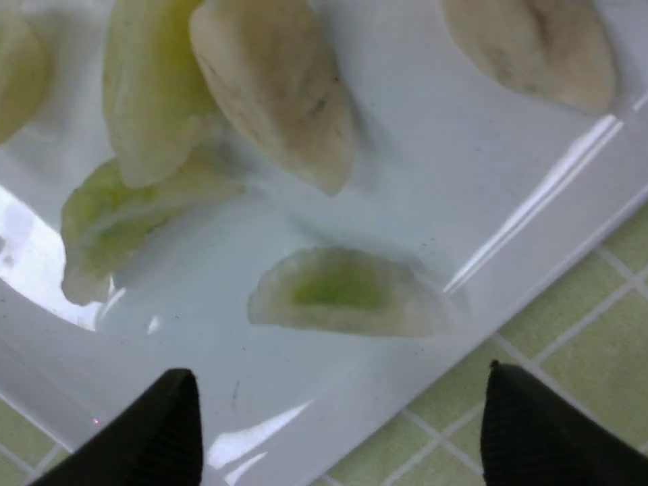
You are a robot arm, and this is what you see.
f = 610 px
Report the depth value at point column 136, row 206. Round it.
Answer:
16 centimeters
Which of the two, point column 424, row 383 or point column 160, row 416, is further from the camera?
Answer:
Point column 424, row 383
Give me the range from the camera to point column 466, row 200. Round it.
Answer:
17 centimeters
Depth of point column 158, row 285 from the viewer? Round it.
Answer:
19 centimeters
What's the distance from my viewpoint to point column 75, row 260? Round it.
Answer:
17 centimeters
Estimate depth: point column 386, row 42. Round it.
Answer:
16 centimeters
